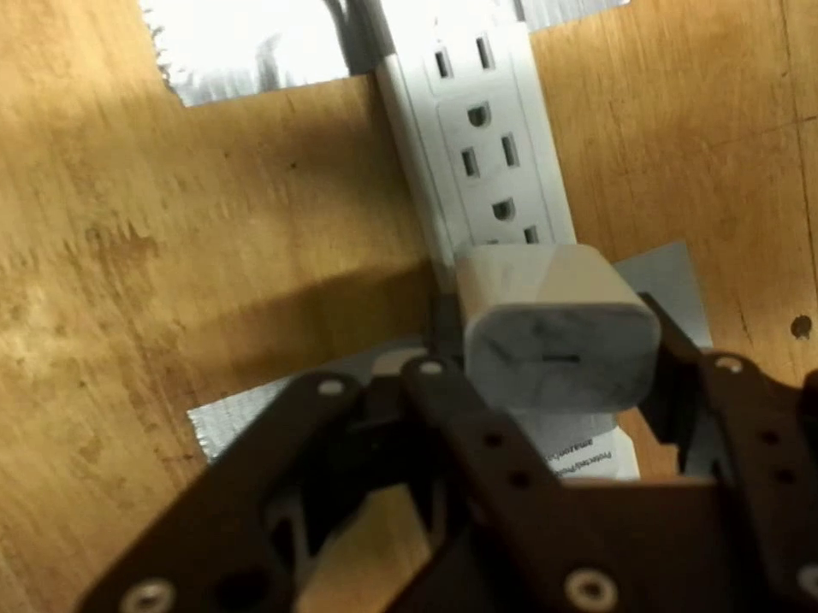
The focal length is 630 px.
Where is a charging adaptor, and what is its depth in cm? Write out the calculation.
Location: (555, 333)
Opposite edges: (463, 329), (660, 328)
Apparent span = sqrt((660 - 463)^2 + (329 - 328)^2) = 197 px
Real span: about 4.3 cm
Distance from the camera = focal length * real span / apparent span = 630 * 4.3 / 197 = 13.8 cm
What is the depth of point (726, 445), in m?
0.091
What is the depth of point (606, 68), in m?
0.218
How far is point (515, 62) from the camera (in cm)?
18.3
